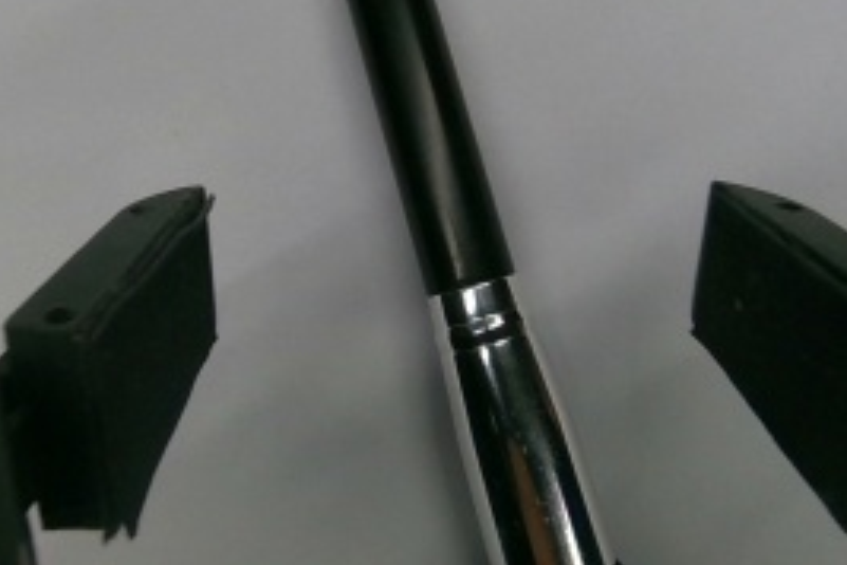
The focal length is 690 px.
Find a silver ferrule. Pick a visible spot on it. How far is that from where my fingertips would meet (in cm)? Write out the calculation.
Where the fingertips would meet: pixel (443, 232), depth ~ 11.4 cm
Silver ferrule: pixel (531, 493), depth ~ 11.2 cm
Forward = object depth - fingertip depth = 11.2 - 11.4 = -0.2 cm
Right of the fingertips ~ 1.4 cm
Down from the fingertips ~ 4.2 cm
Total distance = sqrt(forward**2 + right**2 + down**2) = sqrt((-0.2)**2 + 1.4**2 + 4.2**2) = 4.4 cm
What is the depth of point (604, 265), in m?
0.134
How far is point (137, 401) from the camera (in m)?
0.072
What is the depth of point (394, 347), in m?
0.135
